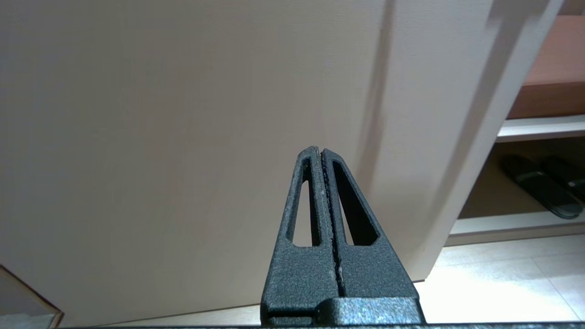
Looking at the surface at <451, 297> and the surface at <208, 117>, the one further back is the surface at <451, 297>.
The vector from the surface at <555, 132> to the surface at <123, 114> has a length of 83.6 centimetres.
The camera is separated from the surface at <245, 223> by 58.5 centimetres.
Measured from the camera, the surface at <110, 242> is 58.3 centimetres away.
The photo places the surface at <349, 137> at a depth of 47.8 centimetres.
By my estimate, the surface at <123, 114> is 41.2 centimetres from the camera.
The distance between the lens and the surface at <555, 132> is 63.9 centimetres.
